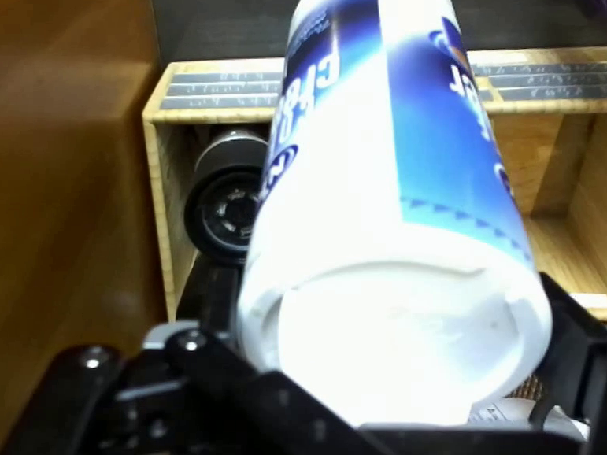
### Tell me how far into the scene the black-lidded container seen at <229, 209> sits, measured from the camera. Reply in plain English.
The camera is separated from the black-lidded container seen at <229, 209> by 29.5 centimeters.

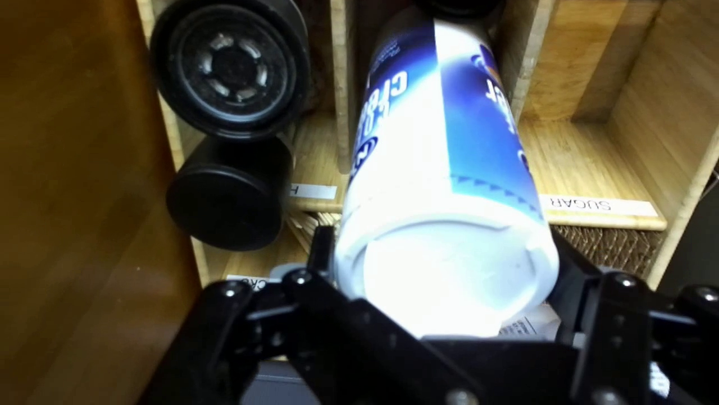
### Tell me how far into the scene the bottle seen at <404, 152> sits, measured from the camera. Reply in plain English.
The camera is separated from the bottle seen at <404, 152> by 14.6 centimeters.

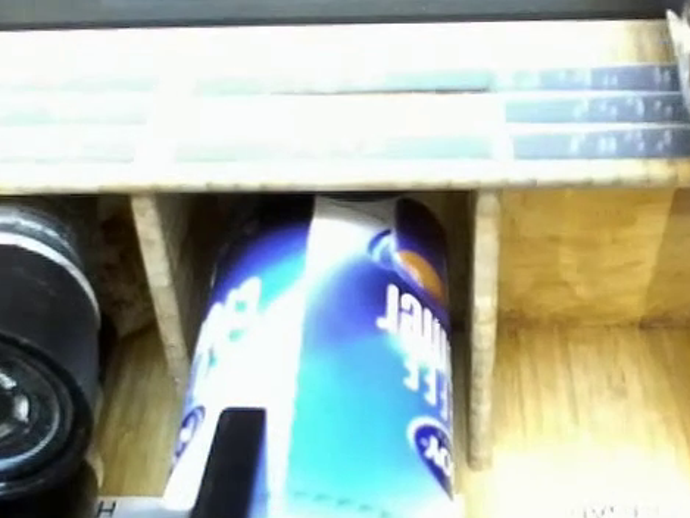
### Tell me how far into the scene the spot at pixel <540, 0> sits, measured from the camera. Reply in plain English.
The camera is separated from the spot at pixel <540, 0> by 35.6 centimeters.

